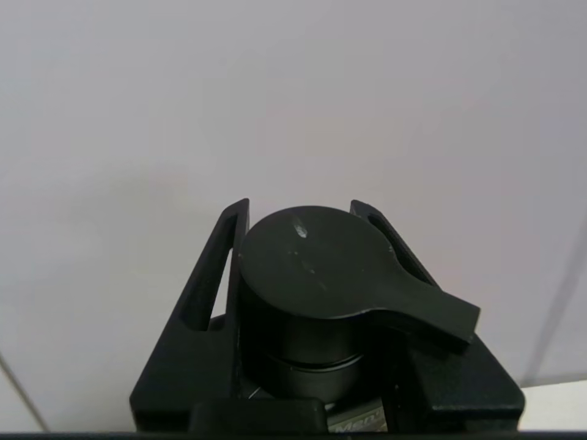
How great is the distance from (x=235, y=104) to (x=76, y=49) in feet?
0.260

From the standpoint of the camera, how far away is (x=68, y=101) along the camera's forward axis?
0.188 m

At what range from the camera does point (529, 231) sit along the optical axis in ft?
0.884

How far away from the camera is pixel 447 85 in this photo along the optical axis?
211mm

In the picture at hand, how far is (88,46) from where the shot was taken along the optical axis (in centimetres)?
17.7

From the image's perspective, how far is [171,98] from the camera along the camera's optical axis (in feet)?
0.640

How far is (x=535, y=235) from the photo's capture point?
10.70 inches

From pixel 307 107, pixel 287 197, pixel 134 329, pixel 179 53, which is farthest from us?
pixel 134 329

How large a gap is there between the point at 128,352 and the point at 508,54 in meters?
0.304

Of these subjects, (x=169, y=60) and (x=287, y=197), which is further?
(x=287, y=197)

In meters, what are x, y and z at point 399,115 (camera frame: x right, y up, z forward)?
(0.056, 0.056, 0.216)

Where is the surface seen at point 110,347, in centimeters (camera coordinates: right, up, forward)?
(-13.5, -9.4, 27.9)

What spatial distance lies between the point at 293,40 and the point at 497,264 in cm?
20.3

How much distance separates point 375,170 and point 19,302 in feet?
0.804

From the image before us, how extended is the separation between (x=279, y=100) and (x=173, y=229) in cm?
9.9

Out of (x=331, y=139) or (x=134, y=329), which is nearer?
(x=331, y=139)

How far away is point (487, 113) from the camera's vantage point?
22.2 centimetres

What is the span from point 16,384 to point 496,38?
396mm

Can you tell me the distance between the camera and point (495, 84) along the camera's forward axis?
21.4 cm

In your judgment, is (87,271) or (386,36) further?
(87,271)

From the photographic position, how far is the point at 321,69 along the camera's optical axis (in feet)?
0.651

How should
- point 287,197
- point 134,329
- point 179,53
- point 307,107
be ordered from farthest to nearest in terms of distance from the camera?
point 134,329 > point 287,197 > point 307,107 > point 179,53

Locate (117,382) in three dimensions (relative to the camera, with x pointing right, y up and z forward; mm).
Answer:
(-138, -128, 299)
